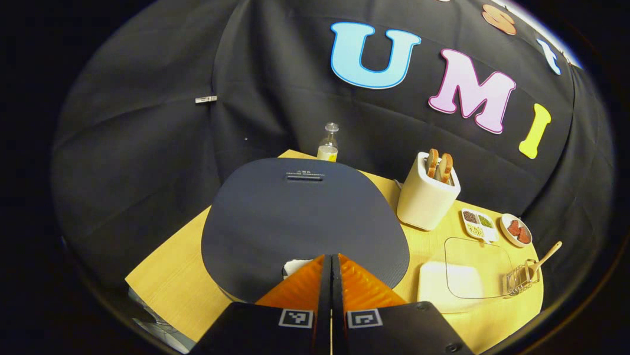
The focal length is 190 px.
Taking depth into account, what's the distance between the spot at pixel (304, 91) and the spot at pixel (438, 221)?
67.1 cm
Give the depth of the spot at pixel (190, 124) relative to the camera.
66.5 cm
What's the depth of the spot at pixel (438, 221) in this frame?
42.2 cm
